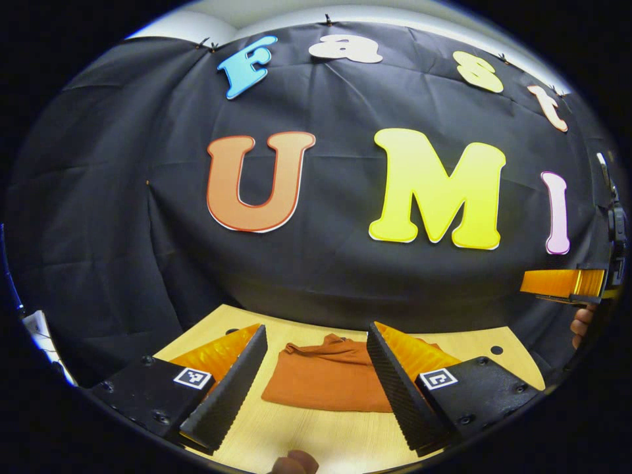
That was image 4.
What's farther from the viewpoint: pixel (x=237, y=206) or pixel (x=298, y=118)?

pixel (x=237, y=206)

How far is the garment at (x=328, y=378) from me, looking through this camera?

approximately 0.350 metres

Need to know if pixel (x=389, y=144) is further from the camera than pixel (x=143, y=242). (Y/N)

N

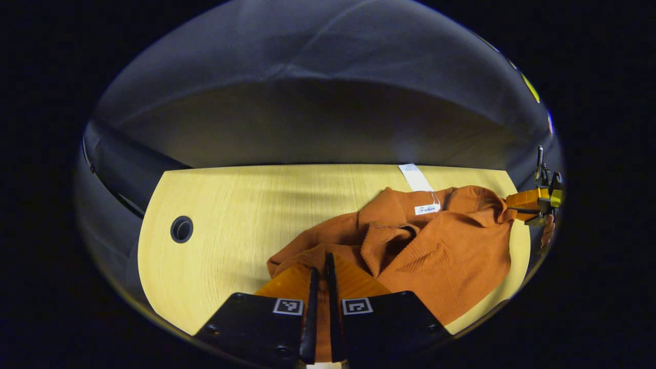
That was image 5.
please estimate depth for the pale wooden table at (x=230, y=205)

approximately 0.232 metres

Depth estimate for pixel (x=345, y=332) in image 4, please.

approximately 0.496 metres

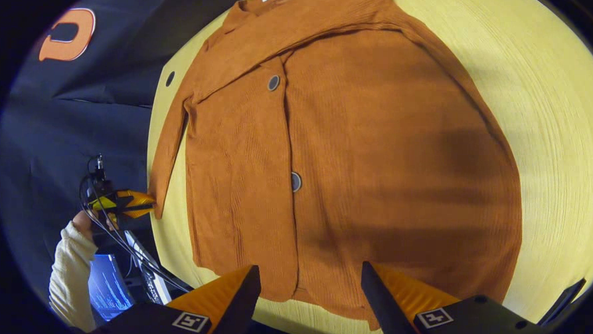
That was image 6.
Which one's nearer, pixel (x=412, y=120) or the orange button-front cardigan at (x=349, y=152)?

pixel (x=412, y=120)

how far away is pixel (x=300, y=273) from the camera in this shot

approximately 0.210 metres

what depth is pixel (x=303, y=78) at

approximately 0.227 metres

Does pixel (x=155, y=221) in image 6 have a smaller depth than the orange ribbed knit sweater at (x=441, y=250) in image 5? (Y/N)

N

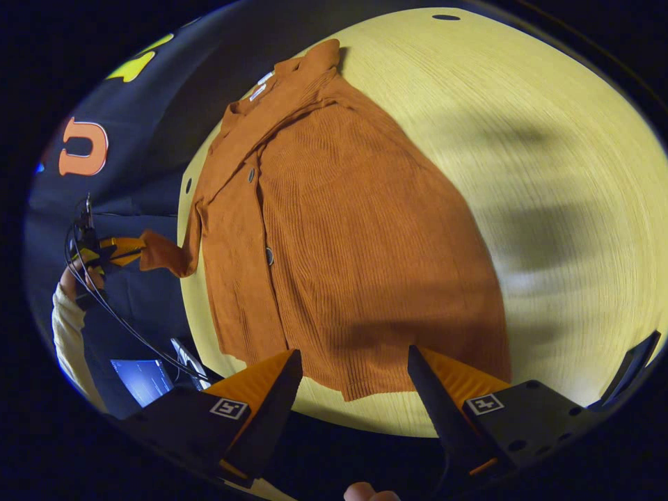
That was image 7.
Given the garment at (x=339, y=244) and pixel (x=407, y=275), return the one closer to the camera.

pixel (x=407, y=275)

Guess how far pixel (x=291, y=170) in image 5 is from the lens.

approximately 0.270 metres

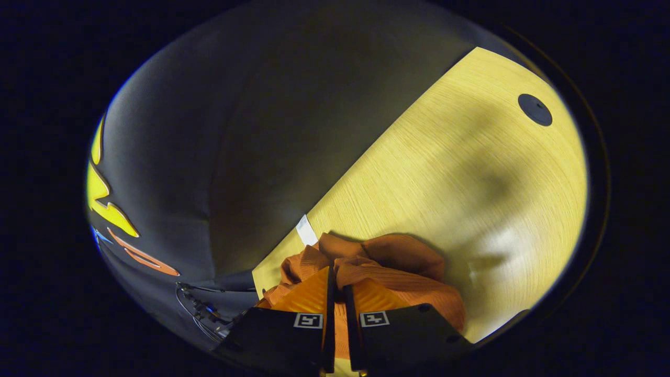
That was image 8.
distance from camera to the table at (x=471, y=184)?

approximately 0.150 metres

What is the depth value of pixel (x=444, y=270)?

approximately 0.149 metres

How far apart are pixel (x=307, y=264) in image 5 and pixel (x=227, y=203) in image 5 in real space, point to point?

approximately 0.193 metres

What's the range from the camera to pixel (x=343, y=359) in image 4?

approximately 0.403 metres

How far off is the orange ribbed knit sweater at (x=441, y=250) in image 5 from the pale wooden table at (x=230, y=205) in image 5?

approximately 0.328 metres

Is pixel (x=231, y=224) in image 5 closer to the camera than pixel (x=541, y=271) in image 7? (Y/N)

N

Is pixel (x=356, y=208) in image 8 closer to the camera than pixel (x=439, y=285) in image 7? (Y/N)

N

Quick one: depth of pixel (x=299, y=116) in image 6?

approximately 0.223 metres

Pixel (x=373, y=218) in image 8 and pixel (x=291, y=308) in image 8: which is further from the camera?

pixel (x=373, y=218) in image 8

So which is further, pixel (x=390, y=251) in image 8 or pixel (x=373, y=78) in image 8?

pixel (x=390, y=251) in image 8

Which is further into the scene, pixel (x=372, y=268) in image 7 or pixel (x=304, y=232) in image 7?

pixel (x=304, y=232) in image 7

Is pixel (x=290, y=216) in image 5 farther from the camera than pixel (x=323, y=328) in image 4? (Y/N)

N

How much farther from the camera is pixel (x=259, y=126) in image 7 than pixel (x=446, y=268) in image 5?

0.128 metres

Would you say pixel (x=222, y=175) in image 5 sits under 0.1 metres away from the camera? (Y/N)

N

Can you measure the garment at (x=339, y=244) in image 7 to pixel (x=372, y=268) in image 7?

approximately 0.039 metres

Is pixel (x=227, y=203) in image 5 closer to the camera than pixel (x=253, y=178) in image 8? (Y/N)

N

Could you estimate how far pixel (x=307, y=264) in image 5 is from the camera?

approximately 0.115 metres

